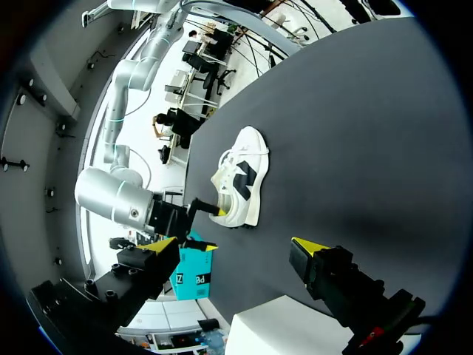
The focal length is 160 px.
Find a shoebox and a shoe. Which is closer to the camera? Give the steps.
Shoebox: pixel (191, 275), depth ≈ 56.4 cm
Shoe: pixel (244, 166), depth ≈ 40.0 cm
Comparison: 40.0 < 56.4
Closer to the camera: shoe
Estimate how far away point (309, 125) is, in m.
0.31
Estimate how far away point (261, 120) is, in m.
0.46
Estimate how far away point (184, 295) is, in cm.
54.1
